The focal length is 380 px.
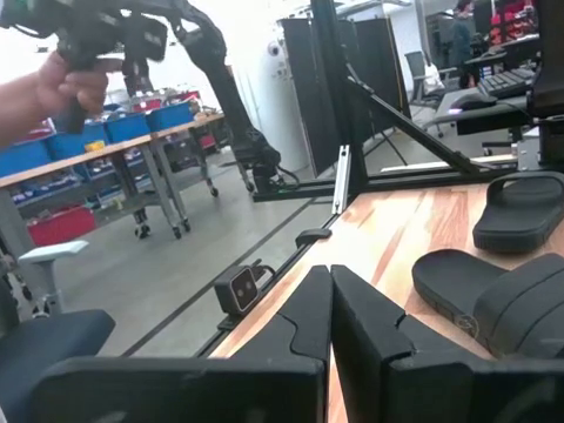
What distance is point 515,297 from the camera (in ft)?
0.95

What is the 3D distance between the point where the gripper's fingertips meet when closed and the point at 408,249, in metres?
0.45

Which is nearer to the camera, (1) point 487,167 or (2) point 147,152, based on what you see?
(1) point 487,167

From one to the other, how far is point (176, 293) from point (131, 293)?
0.44m

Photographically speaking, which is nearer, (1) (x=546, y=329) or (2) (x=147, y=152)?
(1) (x=546, y=329)

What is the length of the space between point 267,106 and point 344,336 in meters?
4.22

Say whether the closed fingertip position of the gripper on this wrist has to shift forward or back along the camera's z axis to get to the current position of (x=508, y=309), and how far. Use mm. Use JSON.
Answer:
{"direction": "forward", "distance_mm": 179}

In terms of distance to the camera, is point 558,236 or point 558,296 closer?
point 558,296

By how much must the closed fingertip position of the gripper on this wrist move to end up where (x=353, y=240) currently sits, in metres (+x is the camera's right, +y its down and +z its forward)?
(0.101, 0.027, 0.500)

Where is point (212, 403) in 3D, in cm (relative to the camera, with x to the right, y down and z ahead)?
(-0.7, 1.8, 3.6)

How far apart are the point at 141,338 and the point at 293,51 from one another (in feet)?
8.58

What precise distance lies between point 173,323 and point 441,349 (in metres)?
2.41

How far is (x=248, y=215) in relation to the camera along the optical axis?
4.00 metres

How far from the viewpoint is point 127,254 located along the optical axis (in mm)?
3822

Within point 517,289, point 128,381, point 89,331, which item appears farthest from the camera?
point 89,331

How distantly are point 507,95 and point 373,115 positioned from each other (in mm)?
525

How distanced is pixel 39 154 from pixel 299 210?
2.15m

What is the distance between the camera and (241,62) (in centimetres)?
395.3

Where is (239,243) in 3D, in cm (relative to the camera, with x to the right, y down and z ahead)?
(-36.5, 27.7, 328.4)

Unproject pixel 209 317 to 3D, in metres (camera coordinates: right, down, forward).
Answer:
(-0.420, 0.620, 2.231)

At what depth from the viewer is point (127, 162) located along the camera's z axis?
408.4cm

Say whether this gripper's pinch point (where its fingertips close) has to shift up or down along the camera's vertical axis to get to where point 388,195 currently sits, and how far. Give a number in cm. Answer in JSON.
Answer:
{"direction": "up", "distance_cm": 5.1}

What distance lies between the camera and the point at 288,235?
3171 millimetres

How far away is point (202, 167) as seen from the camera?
4706 millimetres

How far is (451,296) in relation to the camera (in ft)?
1.19

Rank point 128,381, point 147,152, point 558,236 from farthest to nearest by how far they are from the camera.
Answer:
point 147,152, point 558,236, point 128,381

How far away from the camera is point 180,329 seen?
2200 mm
